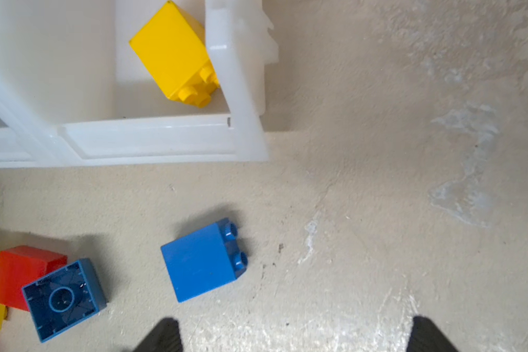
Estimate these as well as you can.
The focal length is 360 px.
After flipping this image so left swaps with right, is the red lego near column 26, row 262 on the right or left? right
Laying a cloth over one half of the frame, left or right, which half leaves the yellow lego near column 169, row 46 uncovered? right
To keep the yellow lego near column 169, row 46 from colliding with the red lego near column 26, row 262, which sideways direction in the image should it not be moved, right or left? left
